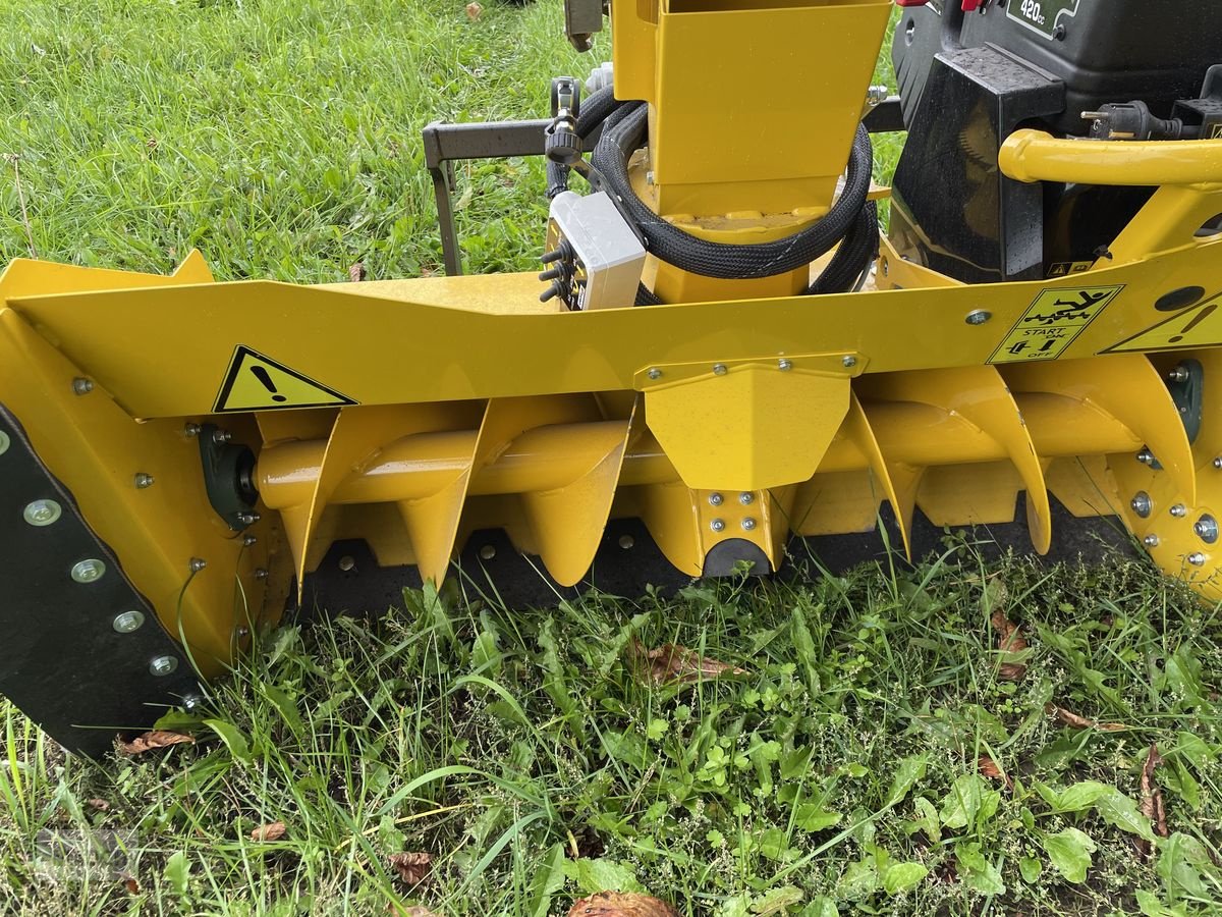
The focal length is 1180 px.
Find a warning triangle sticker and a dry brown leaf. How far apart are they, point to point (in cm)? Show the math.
Warning triangle sticker: at (270, 385), depth ≈ 93.0 cm
Dry brown leaf: at (679, 664), depth ≈ 113.7 cm
Offset in the image plane ≈ 42.0 cm
Depth offset = 113.7 − 93.0 = 20.7 cm
Straight-line distance = √(offset in the image plane² + depth offset²) = √(42.0² + 20.7²) = 46.8 cm
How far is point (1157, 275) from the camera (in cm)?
93.5
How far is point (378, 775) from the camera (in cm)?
103.7
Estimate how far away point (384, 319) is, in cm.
89.1
